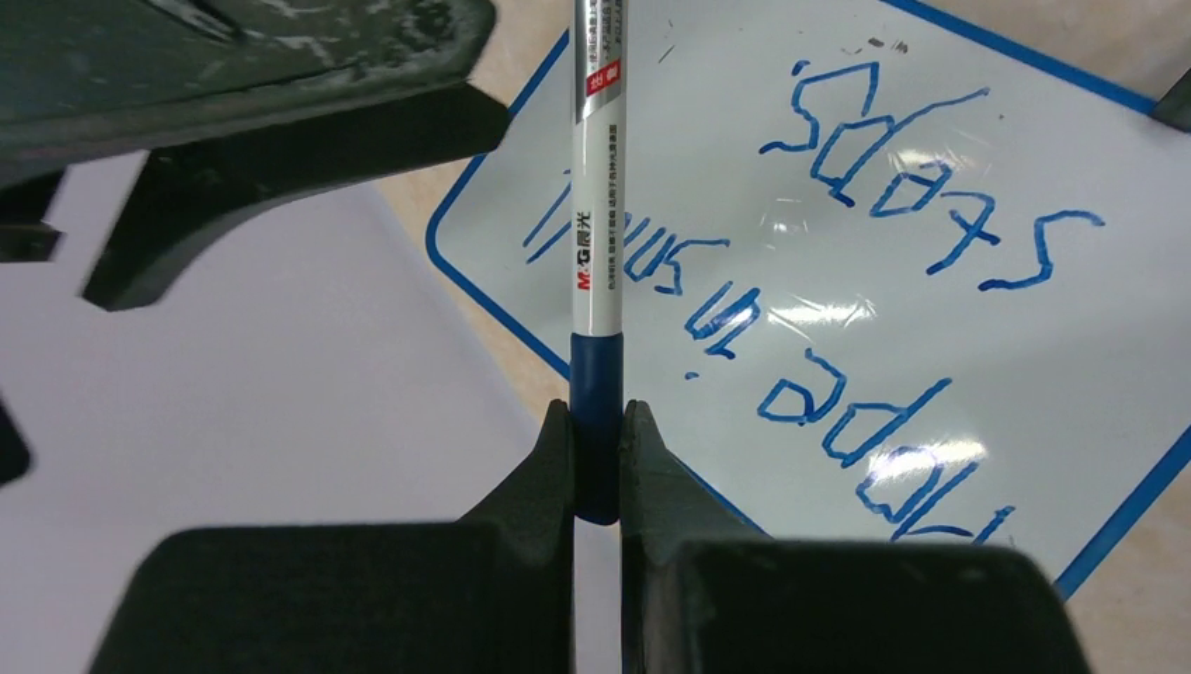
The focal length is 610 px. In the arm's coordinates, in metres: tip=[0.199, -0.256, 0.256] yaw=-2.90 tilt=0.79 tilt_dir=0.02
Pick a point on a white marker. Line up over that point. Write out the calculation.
White marker: at (597, 183)
Going straight down, the gripper lands at: (887, 199)
Error right in the image ≈ -0.002 m
Error up in the image ≈ 0.061 m
Image right, in the arm's axes = (cos(yaw), sin(yaw)) = (cos(-2.90), sin(-2.90)) = (-0.971, -0.239)
Image up, in the arm's axes = (-sin(yaw), cos(yaw)) = (0.239, -0.971)
Move = error right × image right + error up × image up = -0.002 × (-0.971, -0.239) + 0.061 × (0.239, -0.971) = (0.017, -0.059) m
Goal = tip + move = (0.199, -0.256) + (0.017, -0.059) = (0.216, -0.315) m
Length of the move = √(0.017² + (-0.059)²) = 0.061 m
Lined up before moving (within 0.02 m)? 0.061 ≥ 0.02, so no
